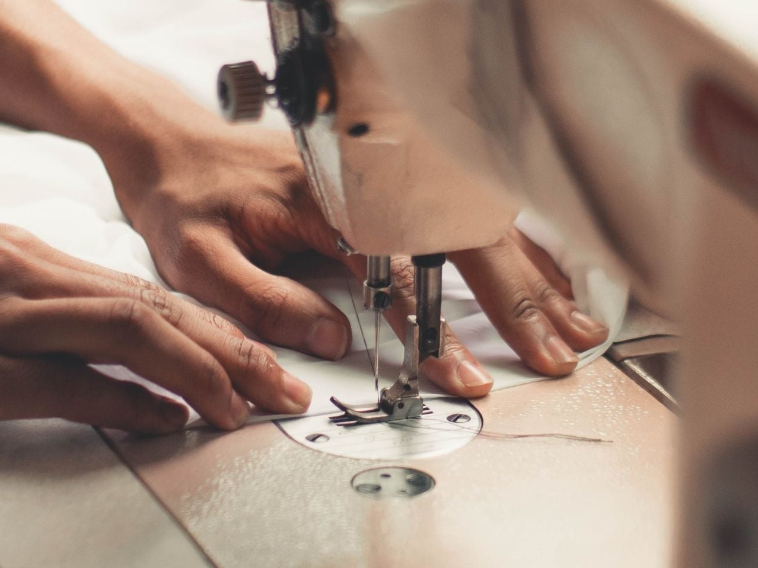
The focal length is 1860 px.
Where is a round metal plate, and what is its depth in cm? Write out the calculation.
Pixel: (391, 434)
Opposite edges: (279, 428), (482, 426)
Apparent size = √((482 − 279)² + (428 − 426)²) = 203 px
True size ≈ 5.4 cm
Depth = focal length × true size / apparent size = 1860 × 5.4 / 203 = 49.5 cm
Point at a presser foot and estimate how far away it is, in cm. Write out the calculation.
Pixel: (378, 412)
Opposite edges: (328, 417), (432, 409)
Apparent size = √((432 − 328)² + (417 − 409)²) = 104 px
True size ≈ 2.8 cm
Depth = focal length × true size / apparent size = 1860 × 2.8 / 104 = 50.1 cm
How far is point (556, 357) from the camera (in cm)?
52.3
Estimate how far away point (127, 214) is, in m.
0.595
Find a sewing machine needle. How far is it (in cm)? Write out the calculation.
Pixel: (376, 353)
Opposite edges: (376, 396), (378, 309)
Apparent size = √((378 − 376)² + (396 − 309)²) = 87 px
True size ≈ 2.4 cm
Depth = focal length × true size / apparent size = 1860 × 2.4 / 87 = 51.3 cm
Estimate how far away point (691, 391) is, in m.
0.328
